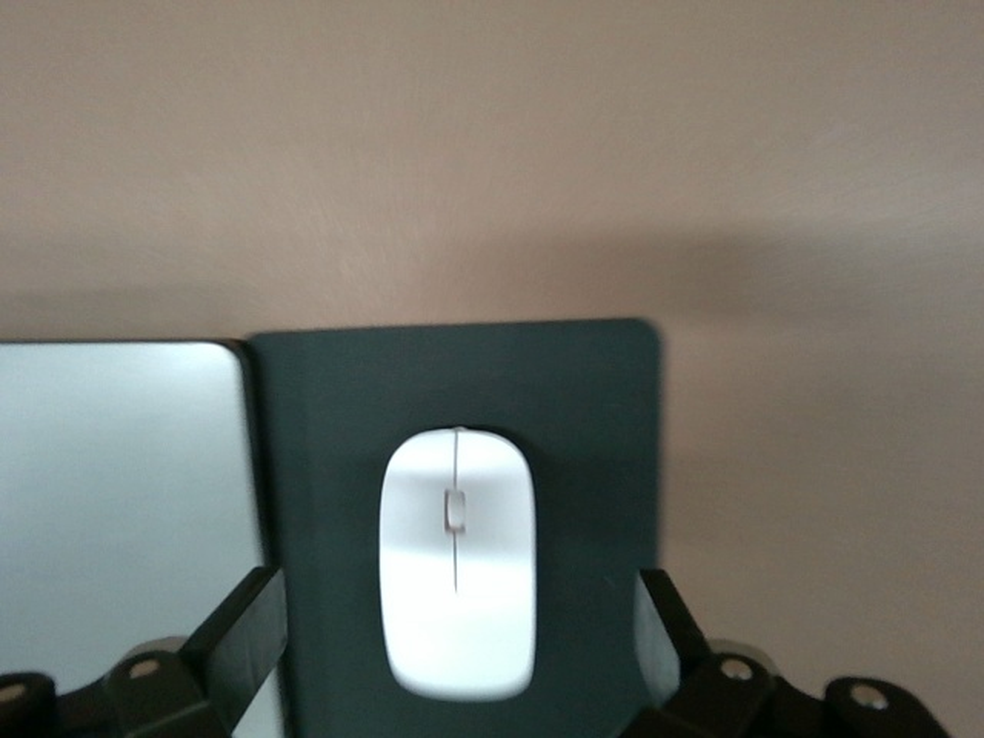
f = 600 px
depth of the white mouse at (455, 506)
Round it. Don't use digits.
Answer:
Twenty-one centimetres
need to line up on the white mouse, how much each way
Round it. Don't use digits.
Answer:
Zero centimetres to the left, one centimetre up
